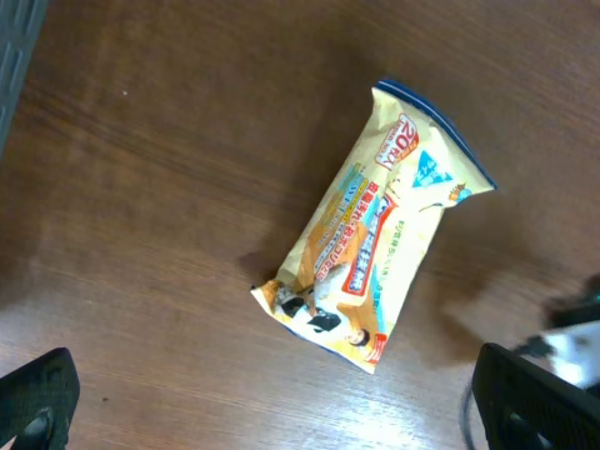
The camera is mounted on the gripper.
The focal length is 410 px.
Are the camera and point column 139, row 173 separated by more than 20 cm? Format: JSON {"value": true}
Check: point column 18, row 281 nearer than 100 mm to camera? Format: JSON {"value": false}
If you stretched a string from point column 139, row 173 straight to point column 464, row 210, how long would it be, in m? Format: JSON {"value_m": 0.282}
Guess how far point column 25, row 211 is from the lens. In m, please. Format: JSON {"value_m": 0.294}
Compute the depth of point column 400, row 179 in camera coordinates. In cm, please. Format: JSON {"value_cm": 31.5}
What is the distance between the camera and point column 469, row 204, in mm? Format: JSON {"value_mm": 374}
